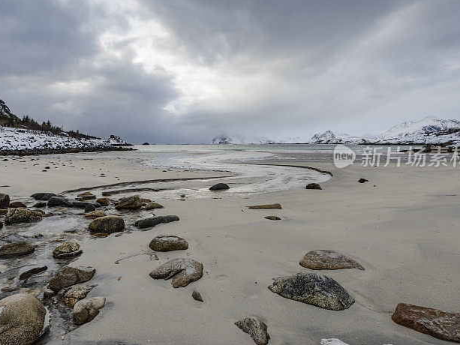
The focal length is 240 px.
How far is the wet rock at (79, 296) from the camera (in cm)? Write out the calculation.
Edges: (65, 305), (95, 284)
Actual span ≈ 40.3 cm
Span in the image = √((95 - 65)² + (305 - 284)²) = 37 px
Distance from the camera = focal length × actual span / span in the image = 240 × 40.3 / 37 = 261.4 cm
